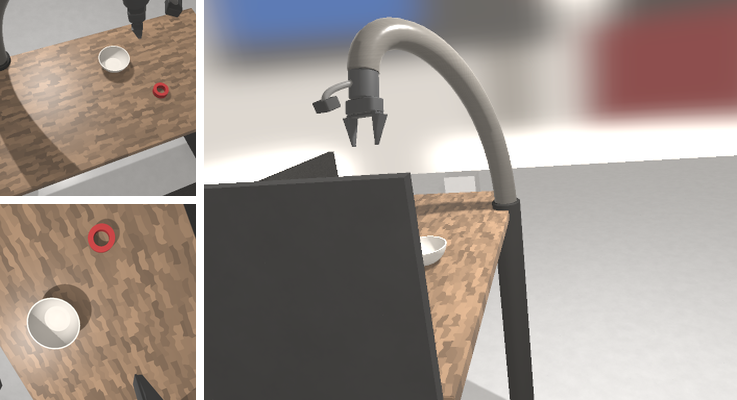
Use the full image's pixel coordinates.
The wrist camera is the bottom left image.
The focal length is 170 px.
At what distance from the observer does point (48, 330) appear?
391 mm

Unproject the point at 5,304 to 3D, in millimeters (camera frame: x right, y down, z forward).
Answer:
(-219, 5, 386)

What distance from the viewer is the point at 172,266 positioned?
14.51 inches

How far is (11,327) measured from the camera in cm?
39.8

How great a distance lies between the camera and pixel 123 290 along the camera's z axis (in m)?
0.38

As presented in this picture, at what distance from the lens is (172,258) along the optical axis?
36.5 cm

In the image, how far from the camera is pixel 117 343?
40.5cm

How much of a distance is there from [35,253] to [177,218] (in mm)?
301

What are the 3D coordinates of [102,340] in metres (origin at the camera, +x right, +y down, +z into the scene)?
(0.010, 0.093, 0.404)

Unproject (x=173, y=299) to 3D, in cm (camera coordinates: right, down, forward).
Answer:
(16.4, -0.5, 38.3)

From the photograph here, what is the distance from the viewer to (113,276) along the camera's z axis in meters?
0.37

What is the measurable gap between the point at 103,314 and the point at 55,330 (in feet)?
0.39

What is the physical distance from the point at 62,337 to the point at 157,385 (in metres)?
0.26

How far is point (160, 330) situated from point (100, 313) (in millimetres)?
144

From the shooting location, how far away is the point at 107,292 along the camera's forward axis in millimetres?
380

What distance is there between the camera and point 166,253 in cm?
36.3
